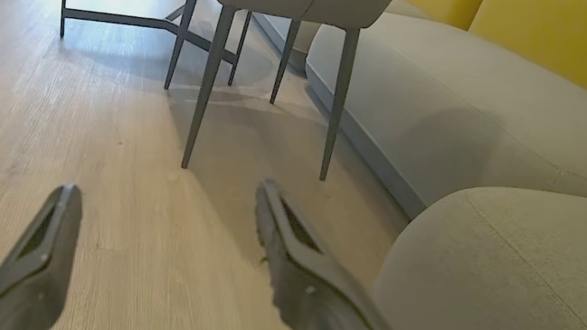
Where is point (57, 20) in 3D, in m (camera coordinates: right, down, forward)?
(-1.025, -0.643, 1.745)

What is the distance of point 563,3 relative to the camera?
1.640 metres

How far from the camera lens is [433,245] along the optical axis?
0.671 metres

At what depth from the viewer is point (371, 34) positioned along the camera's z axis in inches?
56.53

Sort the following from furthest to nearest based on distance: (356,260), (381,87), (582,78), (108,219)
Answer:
(582,78) → (381,87) → (356,260) → (108,219)

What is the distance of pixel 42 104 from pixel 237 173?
23.64 inches

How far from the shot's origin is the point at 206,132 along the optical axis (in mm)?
1290

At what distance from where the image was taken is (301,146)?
4.581 feet

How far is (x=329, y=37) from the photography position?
1676 mm

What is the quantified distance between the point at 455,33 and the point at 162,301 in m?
1.299

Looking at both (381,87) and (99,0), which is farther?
(99,0)

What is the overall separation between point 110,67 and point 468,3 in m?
1.512

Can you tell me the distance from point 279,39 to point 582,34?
3.548ft

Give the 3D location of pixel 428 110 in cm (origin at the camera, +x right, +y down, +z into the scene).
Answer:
(30.7, -13.1, 114.5)

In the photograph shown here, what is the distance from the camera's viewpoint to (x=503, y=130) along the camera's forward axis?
0.978 m

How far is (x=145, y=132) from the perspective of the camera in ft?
3.898

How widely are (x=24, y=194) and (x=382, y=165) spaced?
2.987ft

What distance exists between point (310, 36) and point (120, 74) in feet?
2.618

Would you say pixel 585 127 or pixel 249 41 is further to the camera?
pixel 249 41

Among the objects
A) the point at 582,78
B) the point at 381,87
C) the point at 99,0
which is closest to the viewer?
the point at 381,87

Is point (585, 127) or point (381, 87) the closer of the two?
point (585, 127)

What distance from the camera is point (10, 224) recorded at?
2.497ft

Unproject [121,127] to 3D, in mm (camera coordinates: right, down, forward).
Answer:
(-477, -106, 1175)
